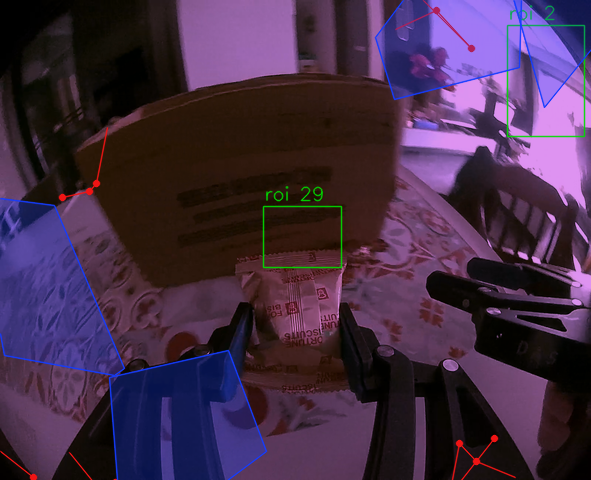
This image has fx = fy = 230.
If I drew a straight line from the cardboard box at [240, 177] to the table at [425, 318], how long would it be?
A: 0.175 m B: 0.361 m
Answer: A
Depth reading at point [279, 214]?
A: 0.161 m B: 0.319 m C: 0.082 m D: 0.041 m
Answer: A
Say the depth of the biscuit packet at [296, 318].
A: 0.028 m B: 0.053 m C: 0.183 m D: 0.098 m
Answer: D
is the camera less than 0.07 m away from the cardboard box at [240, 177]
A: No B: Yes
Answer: A
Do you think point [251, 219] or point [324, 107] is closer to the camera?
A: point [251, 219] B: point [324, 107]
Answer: B
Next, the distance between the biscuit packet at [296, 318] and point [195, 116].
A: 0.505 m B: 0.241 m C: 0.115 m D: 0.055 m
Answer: C
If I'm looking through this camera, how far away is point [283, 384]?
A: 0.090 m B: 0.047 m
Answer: A
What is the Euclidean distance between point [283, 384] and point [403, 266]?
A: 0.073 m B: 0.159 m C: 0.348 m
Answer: B
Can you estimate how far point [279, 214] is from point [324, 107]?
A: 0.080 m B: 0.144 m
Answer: A
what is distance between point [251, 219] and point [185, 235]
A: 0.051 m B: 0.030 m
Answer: A
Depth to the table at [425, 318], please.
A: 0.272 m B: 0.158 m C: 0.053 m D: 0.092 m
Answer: B
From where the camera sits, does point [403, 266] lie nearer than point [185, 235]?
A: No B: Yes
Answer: A
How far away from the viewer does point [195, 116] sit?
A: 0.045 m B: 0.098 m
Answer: B
